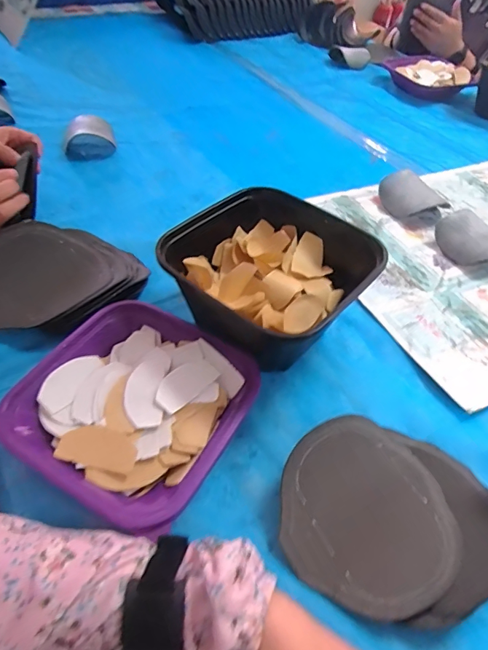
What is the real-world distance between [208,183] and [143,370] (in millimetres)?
429

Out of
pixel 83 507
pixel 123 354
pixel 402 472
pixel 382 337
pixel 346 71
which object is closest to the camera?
pixel 83 507

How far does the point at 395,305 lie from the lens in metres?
0.53

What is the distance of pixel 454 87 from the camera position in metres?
1.02

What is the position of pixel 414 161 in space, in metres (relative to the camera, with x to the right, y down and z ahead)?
(0.308, -0.296, 0.794)

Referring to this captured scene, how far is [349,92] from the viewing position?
1.02m

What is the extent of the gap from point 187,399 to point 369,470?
6.54 inches

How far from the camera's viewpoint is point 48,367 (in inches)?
15.82

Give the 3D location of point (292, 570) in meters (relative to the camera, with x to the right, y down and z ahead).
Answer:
(0.036, 0.181, 0.325)

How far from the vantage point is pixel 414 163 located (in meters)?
0.79

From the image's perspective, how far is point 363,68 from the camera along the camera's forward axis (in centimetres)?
112.2

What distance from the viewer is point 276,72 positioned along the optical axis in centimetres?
110.4

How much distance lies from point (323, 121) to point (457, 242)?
45.3 cm

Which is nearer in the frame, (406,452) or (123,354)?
(406,452)

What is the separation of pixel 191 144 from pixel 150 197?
8.59 inches

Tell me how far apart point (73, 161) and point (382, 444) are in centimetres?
71.4

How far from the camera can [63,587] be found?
26.0 cm

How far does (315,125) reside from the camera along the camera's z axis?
884mm

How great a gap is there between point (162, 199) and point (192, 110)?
39.3 centimetres

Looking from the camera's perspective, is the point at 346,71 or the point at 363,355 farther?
the point at 346,71

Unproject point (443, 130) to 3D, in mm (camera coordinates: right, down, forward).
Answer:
(409, -398, 896)

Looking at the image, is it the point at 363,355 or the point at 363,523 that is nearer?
the point at 363,523

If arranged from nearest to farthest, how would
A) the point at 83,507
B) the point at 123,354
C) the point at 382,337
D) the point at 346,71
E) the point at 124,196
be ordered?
1. the point at 83,507
2. the point at 123,354
3. the point at 382,337
4. the point at 124,196
5. the point at 346,71
